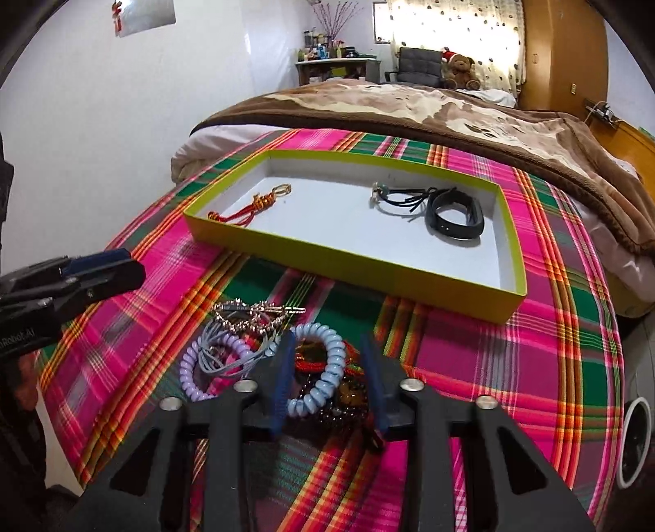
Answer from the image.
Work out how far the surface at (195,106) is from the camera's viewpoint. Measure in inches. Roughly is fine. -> 46 inches
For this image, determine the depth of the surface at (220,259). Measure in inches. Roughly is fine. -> 8 inches
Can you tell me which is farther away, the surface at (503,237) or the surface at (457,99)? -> the surface at (457,99)
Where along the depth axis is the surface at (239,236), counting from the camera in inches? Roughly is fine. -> 7 inches
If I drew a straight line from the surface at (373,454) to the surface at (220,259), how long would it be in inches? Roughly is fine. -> 7 inches
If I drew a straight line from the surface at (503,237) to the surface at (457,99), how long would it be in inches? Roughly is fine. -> 62 inches
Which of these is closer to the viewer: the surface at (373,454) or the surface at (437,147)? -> the surface at (373,454)
